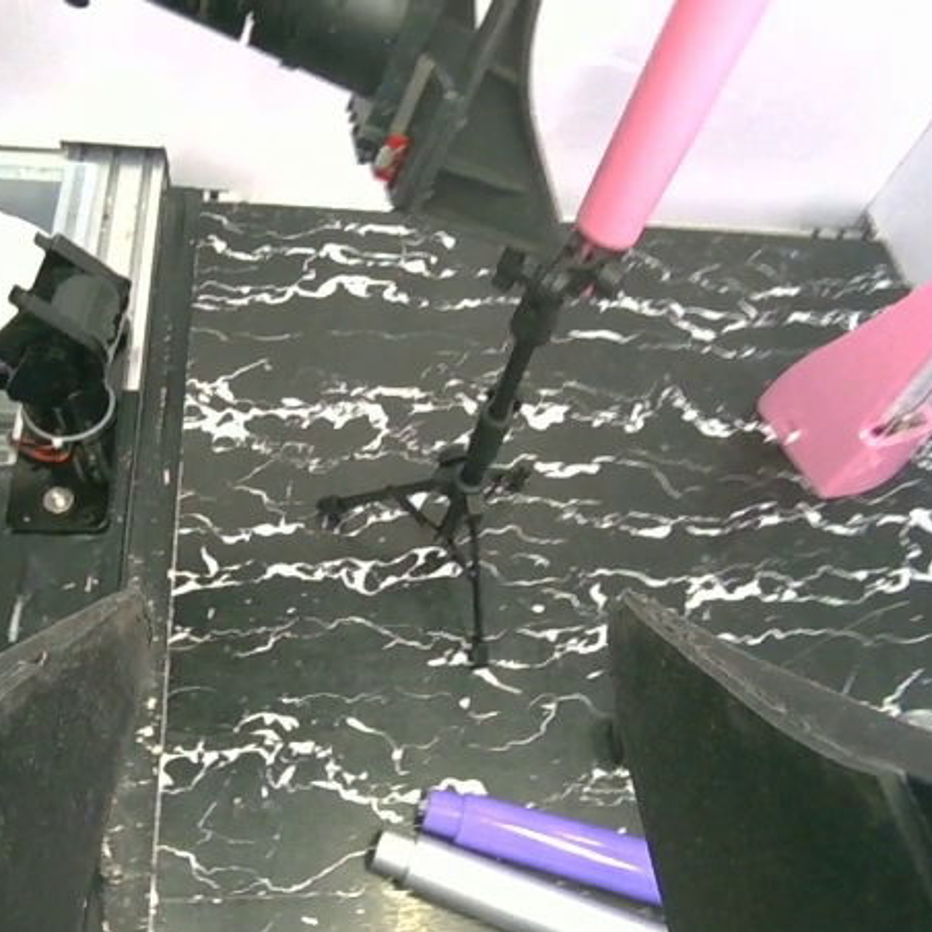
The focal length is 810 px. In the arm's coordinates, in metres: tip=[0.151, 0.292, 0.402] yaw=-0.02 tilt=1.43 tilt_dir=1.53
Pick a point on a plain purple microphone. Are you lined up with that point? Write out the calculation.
Plain purple microphone: at (561, 846)
Where the gripper would land if it went straight down: (297, 883)
Offset right in the picture ≈ 0.154 m
Offset up in the picture ≈ 0.020 m
Picture right, in the arm's axes = (cos(yaw), sin(yaw)) = (cos(-0.02), sin(-0.02)) = (1.000, -0.020)
Picture up, in the arm's axes = (-sin(yaw), cos(yaw)) = (0.020, 1.000)
Move = offset right * picture right + offset up * picture up = 0.154 * (1.000, -0.020) + 0.020 * (0.020, 1.000) = (0.154, 0.017) m
Target = tip + move = (0.151, 0.292) + (0.154, 0.017) = (0.305, 0.309) m
Distance to move = sqrt(0.154^2 + 0.017^2) = 0.155 m
Lined up (within 0.02 m)? 0.155 >= 0.02, so no
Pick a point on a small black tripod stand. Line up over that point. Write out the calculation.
Small black tripod stand: at (584, 269)
Where the gripper would land if it went straight down: (297, 883)
Offset right in the picture ≈ 0.110 m
Offset up in the picture ≈ 0.232 m
Picture right, in the arm's axes = (cos(yaw), sin(yaw)) = (cos(-0.02), sin(-0.02)) = (1.000, -0.020)
Picture up, in the arm's axes = (-sin(yaw), cos(yaw)) = (0.020, 1.000)
Move = offset right * picture right + offset up * picture up = 0.110 * (1.000, -0.020) + 0.232 * (0.020, 1.000) = (0.115, 0.230) m
Target = tip + move = (0.151, 0.292) + (0.115, 0.230) = (0.266, 0.522) m
Distance to move = sqrt(0.115^2 + 0.230^2) = 0.257 m
Lined up before the move (within 0.02 m)? 0.257 >= 0.02, so no
